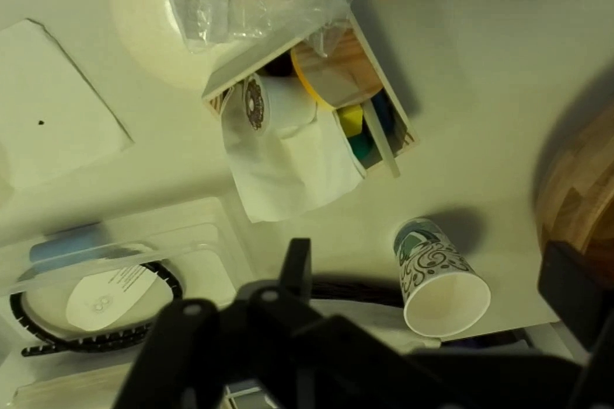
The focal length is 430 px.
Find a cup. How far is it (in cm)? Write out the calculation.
Position in the image: (443, 291)
Edge pixels: (394, 241), (467, 328)
Size in the image = √((467 − 394)² + (328 − 241)²) = 114 px
Real size ≈ 12.2 cm
Distance from the camera = focal length × real size ÷ size in the image = 430 × 12.2 ÷ 114 = 46.0 cm
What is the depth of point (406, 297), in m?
0.421
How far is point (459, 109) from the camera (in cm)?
42.9
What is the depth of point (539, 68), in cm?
41.5
